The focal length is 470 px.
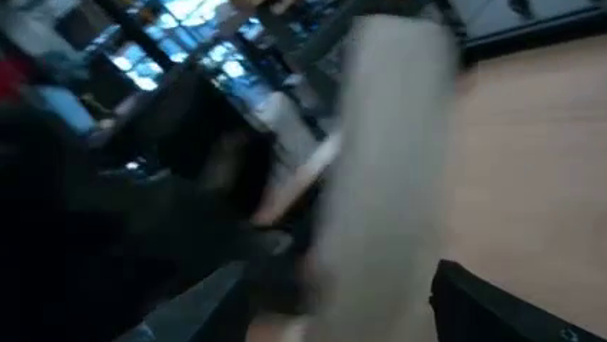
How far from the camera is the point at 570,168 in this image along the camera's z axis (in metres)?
0.29

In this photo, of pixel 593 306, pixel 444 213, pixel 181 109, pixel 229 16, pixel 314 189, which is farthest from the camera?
pixel 229 16

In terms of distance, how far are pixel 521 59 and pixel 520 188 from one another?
185 millimetres

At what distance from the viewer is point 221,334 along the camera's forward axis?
78mm

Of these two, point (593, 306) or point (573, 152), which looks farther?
point (573, 152)

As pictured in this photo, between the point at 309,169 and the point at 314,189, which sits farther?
the point at 309,169

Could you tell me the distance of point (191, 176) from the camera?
0.18m

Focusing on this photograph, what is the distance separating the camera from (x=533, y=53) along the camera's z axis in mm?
438

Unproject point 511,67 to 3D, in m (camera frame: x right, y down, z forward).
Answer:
(0.196, -0.097, 0.446)

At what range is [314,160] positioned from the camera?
24.56 inches

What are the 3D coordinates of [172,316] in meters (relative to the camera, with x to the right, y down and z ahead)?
(-0.021, 0.023, 0.073)

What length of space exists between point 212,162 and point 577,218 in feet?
0.68

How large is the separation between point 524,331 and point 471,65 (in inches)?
19.07

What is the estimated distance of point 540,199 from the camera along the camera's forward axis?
0.958 feet

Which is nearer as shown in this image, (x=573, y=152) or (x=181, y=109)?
(x=181, y=109)

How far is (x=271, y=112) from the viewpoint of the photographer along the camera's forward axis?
6.533ft

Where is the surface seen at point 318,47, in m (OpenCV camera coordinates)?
(0.066, -0.553, 2.129)

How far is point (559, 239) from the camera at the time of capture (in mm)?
260

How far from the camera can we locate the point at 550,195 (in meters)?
0.29

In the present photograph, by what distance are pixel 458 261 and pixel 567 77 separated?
0.18 meters

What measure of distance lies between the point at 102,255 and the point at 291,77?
7.367 ft

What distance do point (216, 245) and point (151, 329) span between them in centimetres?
9.9

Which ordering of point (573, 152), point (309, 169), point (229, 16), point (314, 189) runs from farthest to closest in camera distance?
1. point (229, 16)
2. point (309, 169)
3. point (314, 189)
4. point (573, 152)
